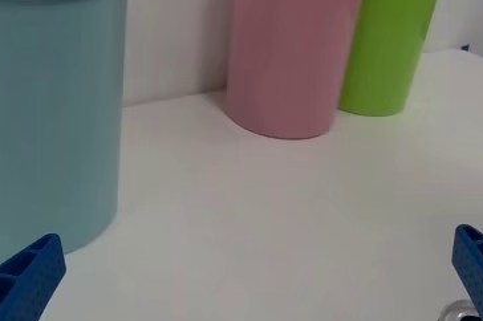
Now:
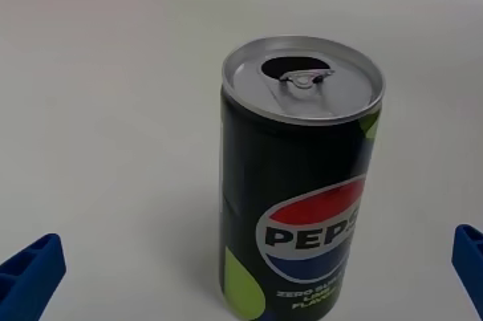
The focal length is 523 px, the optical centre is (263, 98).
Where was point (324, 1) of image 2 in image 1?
[470, 200]
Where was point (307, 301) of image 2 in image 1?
out of view
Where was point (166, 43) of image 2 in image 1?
[346, 219]
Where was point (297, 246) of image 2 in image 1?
out of view
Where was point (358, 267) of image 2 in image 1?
out of view
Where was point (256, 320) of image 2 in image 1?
out of view
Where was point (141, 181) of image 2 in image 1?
out of view
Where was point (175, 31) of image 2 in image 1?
[352, 208]
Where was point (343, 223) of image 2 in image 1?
out of view
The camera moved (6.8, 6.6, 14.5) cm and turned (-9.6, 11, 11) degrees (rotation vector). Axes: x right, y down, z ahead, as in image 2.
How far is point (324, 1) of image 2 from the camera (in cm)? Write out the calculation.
Match in image 1: (470, 200)
Lens distortion: small
With the camera's turn undone = (470, 200) rotated by (9.6, -11, -11) degrees = (366, 79)
Shift in y = 79 − 1 = 78 px
Pixels from centre = 79 − 98 = -19 px
Depth = (focal length × move down − pixels from centre × move ahead) / shift = (523 × 6.6 − (-19) × 14.5) / 78 = (3451.8 − (-275.5)) / 78 = 3727.3 / 78 = 47.8 cm
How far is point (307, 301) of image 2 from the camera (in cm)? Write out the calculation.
Match in image 1: out of view, so can't triangulate
Estimated depth ≈ 19.4 cm
